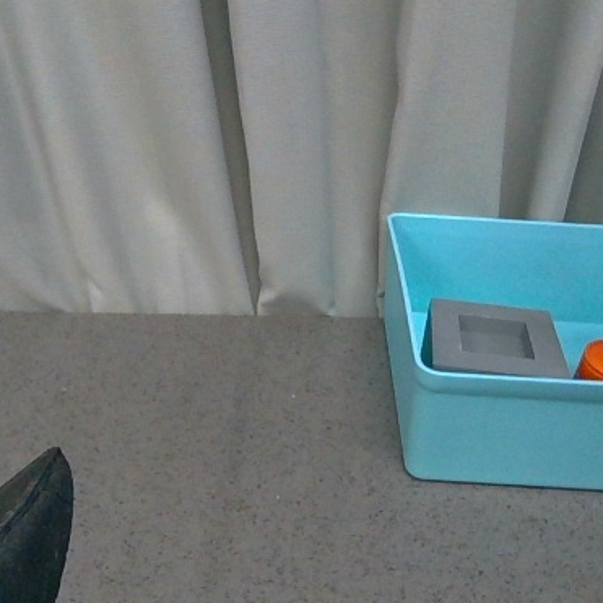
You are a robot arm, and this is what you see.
> how much further does the gripper need to advance to be level with the box at x=478, y=428
In inches, please. Leave out the unit.
10.1
> Where is the box at x=478, y=428 left-right relative to the gripper fingers, and how far (inches)? Leave out the unit. Positive means right.
4.8
